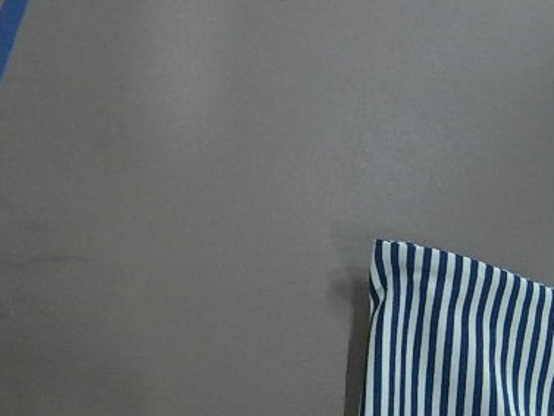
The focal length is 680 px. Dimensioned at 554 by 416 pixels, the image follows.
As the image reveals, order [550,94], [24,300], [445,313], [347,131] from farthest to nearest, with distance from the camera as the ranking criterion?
[550,94], [347,131], [445,313], [24,300]

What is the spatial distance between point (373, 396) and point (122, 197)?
0.131 meters

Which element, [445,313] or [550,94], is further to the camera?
[550,94]

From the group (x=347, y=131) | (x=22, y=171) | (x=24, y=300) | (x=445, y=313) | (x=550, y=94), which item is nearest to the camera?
(x=24, y=300)

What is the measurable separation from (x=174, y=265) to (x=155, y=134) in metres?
0.061

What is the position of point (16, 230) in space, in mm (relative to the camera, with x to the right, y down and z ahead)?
(-101, 8, 262)

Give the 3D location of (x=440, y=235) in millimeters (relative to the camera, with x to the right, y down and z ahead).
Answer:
(76, 13, 322)

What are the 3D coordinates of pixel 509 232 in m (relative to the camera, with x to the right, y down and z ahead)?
(0.112, 0.012, 0.336)

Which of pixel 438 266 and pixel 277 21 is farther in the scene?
pixel 277 21

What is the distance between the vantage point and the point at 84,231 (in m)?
0.270

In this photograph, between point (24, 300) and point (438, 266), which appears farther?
point (438, 266)

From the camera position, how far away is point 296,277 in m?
0.290

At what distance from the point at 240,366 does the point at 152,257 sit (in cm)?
5.6

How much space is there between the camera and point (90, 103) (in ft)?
0.973

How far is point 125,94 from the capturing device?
30.4 centimetres

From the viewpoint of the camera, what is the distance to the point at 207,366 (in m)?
0.261

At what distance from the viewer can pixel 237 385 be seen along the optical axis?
0.261m

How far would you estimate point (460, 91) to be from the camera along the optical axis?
36.7 centimetres

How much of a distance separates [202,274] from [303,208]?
0.058 meters

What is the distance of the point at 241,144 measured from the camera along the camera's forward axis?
31.1 cm

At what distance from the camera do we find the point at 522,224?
13.41 inches

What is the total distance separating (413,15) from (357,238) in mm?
143

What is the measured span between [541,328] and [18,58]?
0.257 meters
